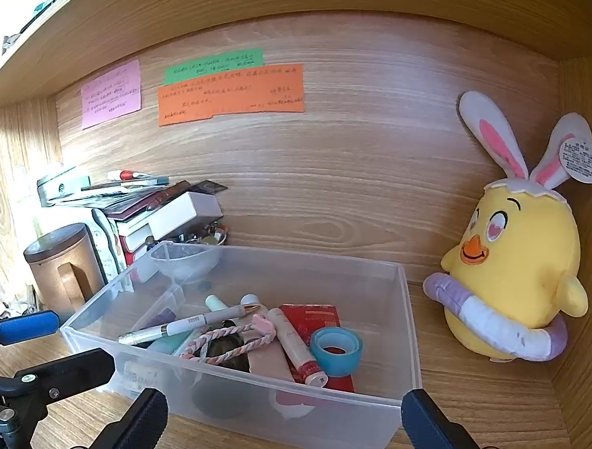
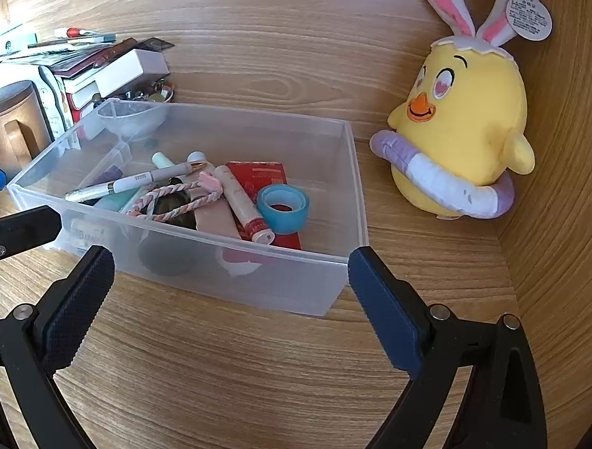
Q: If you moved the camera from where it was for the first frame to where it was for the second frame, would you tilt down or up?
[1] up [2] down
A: [2]
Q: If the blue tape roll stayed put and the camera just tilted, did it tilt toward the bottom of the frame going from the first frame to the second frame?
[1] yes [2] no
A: [1]
